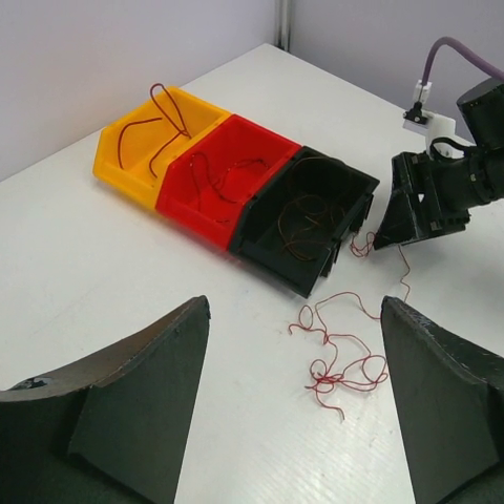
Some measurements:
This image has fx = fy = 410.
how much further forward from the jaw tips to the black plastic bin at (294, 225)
12.7 inches
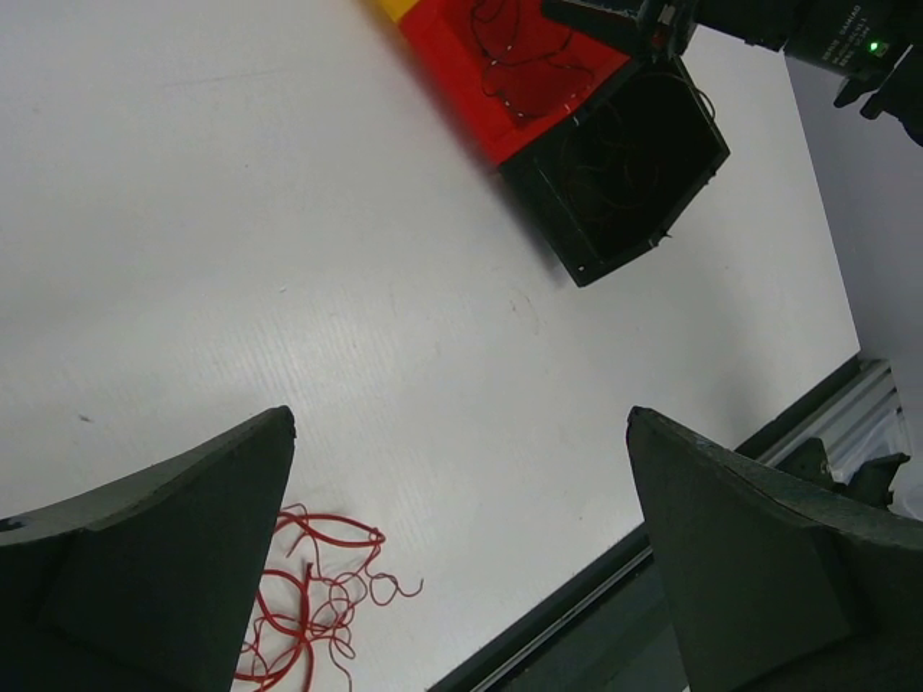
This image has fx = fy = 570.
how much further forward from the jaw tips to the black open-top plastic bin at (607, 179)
14.5 inches
